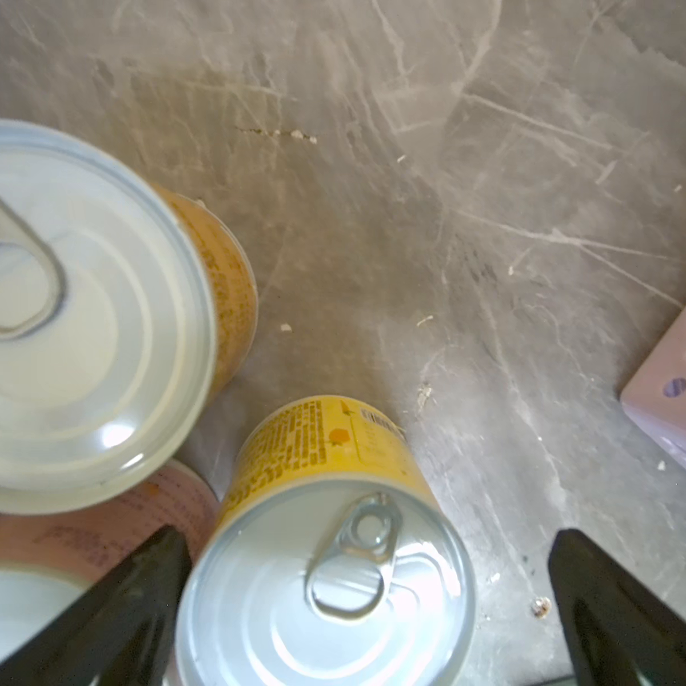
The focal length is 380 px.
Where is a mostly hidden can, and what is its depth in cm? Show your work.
Position in the image: (331, 587)
Endpoints: (211, 540), (461, 540)
Span in pixels = 461 - 211 = 250 px
Actual span ≈ 6.1 cm
Distance = focal length · actual span / span in pixels = 380 · 6.1 / 250 = 9.3 cm
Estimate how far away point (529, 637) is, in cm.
17.8
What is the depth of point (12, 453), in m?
0.082
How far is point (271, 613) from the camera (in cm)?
9.3
